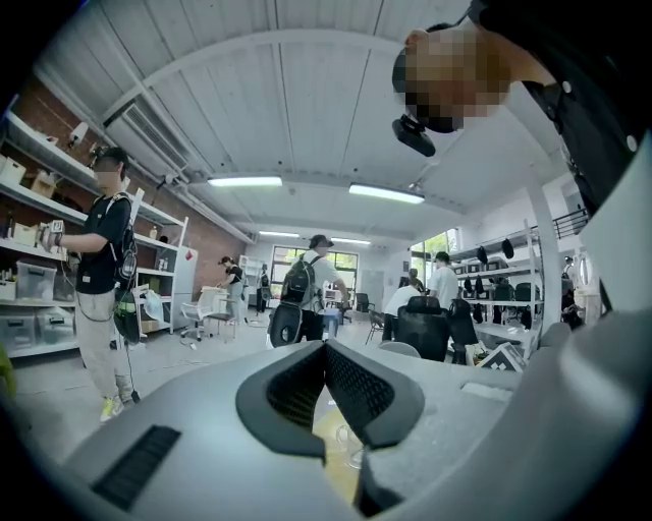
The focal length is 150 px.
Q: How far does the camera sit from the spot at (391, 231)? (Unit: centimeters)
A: I'd estimate 449.1 cm.
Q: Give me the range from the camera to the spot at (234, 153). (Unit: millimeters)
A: Close to 1918 mm.
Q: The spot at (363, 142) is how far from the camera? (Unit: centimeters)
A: Maybe 170.5 cm.
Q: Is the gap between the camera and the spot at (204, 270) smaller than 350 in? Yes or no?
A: yes
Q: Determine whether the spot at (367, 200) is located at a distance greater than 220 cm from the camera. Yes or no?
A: yes
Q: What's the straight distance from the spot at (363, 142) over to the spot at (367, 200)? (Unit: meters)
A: Around 1.483 m.
